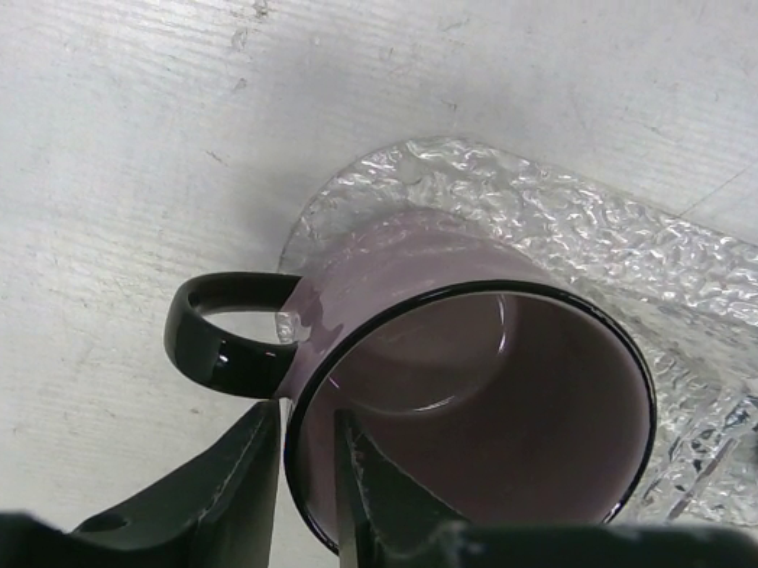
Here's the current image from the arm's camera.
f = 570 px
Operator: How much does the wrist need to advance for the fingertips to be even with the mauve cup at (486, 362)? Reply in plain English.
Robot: Along where the gripper points, the separation between its tips and the mauve cup at (486, 362) is 2.0 inches.
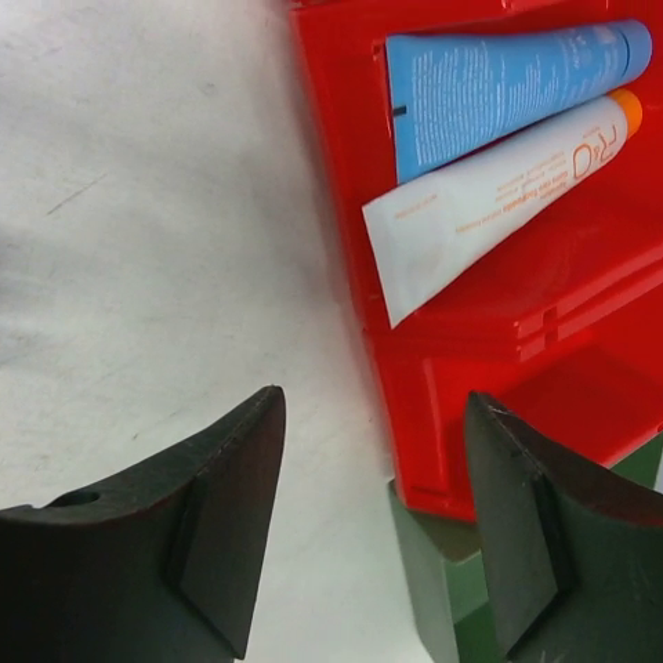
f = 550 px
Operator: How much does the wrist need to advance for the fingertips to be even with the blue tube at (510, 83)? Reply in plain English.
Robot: Along where the gripper points, the separation between its tips and the blue tube at (510, 83) is 4.6 inches.
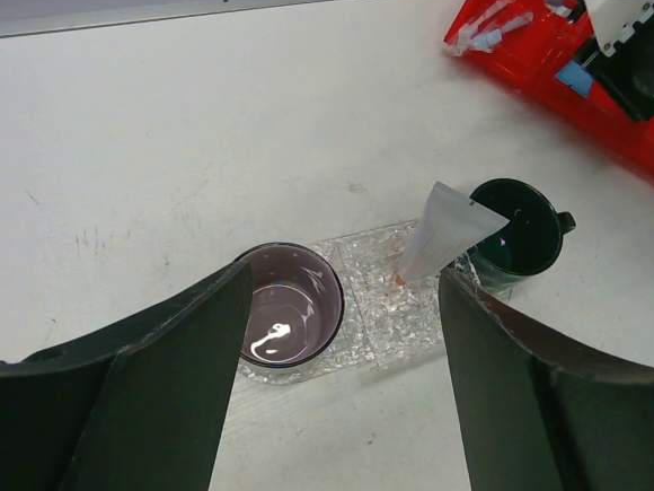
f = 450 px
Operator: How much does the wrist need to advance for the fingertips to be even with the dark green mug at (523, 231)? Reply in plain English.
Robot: Along where the gripper points, the separation between its tips and the dark green mug at (523, 231) is 7.1 inches.
